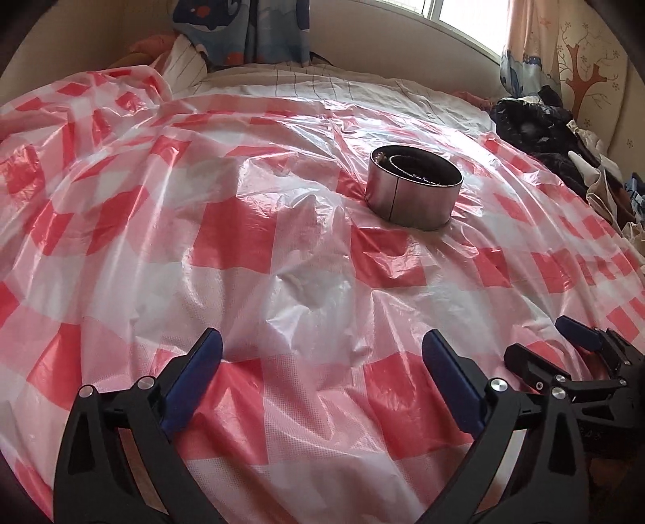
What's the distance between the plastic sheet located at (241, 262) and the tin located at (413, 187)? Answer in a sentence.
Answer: From the plastic sheet located at (241, 262) to the tin located at (413, 187) it is 15.4 centimetres.
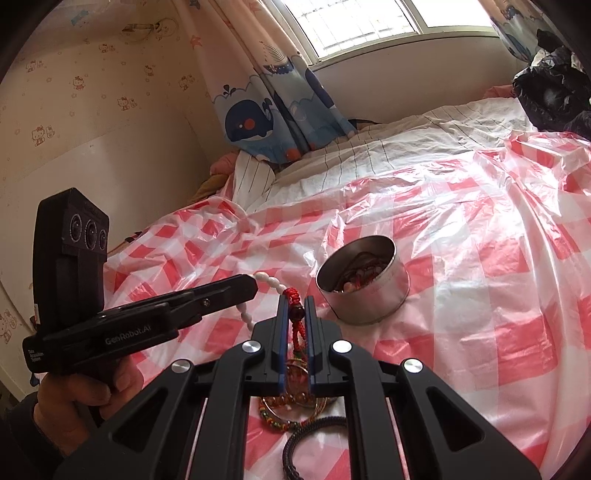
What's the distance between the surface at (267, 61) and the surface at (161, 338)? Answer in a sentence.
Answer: From the surface at (267, 61) to the surface at (161, 338) it is 108.2 centimetres.
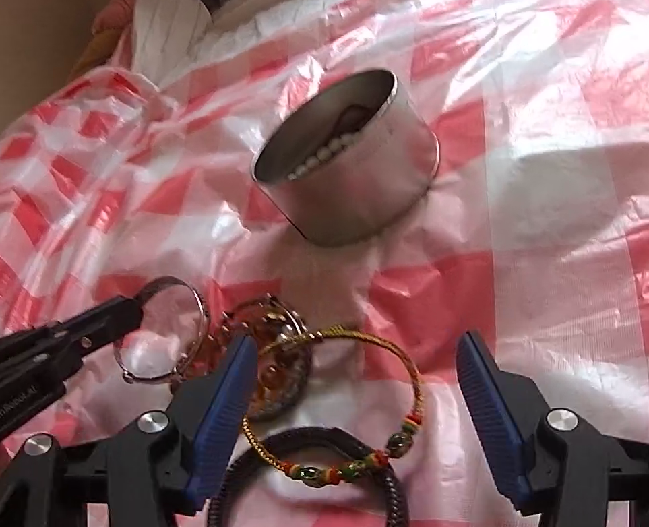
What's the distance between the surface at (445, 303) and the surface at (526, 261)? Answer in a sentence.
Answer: From the surface at (445, 303) to the surface at (526, 261) it is 3.6 centimetres.
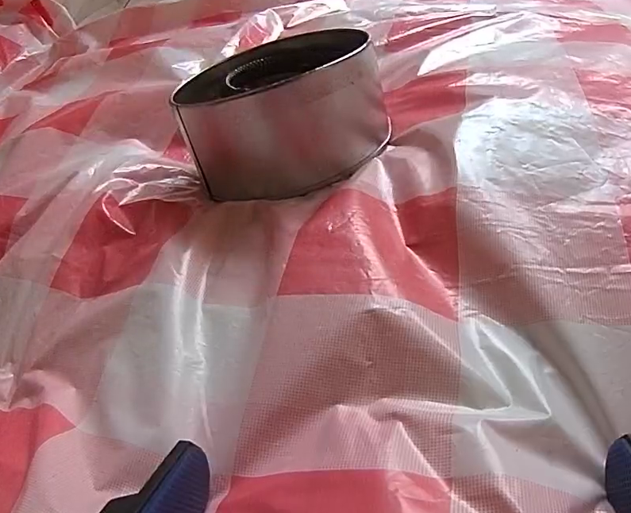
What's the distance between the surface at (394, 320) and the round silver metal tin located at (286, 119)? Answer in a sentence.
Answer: From the surface at (394, 320) to the round silver metal tin located at (286, 119) it is 9.6 centimetres.
